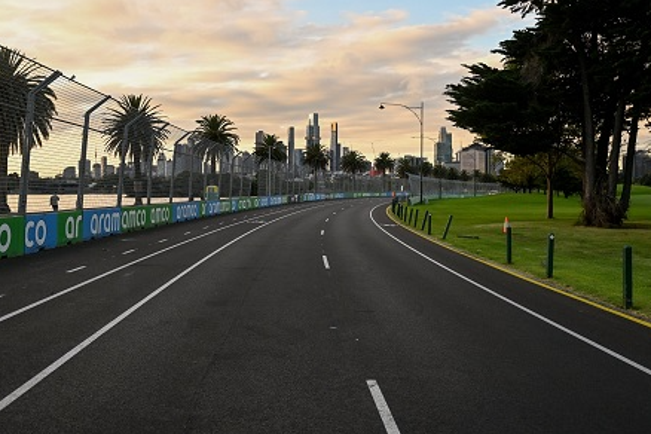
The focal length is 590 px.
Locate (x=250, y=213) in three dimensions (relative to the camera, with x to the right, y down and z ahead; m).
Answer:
(-5.96, -0.32, 47.23)

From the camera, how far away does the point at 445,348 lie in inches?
291

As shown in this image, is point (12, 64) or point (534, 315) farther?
point (12, 64)

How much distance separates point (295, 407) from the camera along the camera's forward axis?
17.4ft

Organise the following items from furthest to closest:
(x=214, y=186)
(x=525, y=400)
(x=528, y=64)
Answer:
1. (x=214, y=186)
2. (x=528, y=64)
3. (x=525, y=400)

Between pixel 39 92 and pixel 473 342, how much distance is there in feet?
49.9

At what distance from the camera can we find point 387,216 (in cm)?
4432

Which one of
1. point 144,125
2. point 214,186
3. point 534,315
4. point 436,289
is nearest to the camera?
point 534,315

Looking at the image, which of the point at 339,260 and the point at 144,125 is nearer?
the point at 339,260

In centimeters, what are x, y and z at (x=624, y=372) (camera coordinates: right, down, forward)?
(325, 168, 652)

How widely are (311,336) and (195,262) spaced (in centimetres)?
858

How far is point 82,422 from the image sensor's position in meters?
4.90

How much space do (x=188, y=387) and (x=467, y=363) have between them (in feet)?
10.0

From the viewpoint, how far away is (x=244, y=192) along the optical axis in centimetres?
5492

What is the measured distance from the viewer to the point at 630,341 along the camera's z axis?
7966 millimetres

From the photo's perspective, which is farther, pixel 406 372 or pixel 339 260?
pixel 339 260

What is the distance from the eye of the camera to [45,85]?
17250 mm

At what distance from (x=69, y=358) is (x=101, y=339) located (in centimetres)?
87

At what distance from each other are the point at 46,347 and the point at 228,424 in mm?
3430

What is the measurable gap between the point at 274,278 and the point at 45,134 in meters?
9.45

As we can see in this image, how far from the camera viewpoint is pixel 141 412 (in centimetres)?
515

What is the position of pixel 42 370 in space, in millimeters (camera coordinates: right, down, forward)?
(-2922, 1581, 6260)

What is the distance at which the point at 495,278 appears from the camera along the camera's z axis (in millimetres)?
13844
